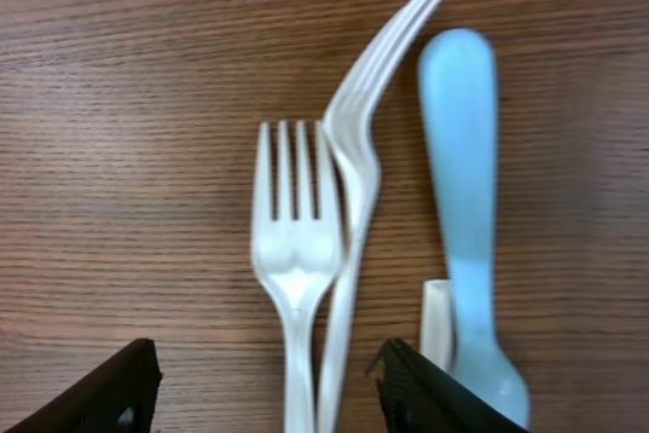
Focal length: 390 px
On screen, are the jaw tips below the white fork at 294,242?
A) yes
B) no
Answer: A
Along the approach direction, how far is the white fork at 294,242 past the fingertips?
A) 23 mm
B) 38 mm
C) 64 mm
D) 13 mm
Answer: B
